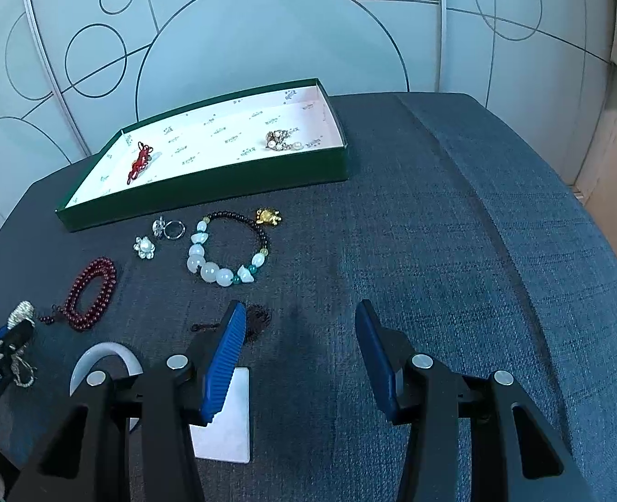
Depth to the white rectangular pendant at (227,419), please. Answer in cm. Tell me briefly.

Estimated at 12.7 cm.

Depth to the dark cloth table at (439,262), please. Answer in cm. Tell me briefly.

Estimated at 17.9 cm.

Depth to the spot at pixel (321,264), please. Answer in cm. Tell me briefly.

Estimated at 18.9 cm.

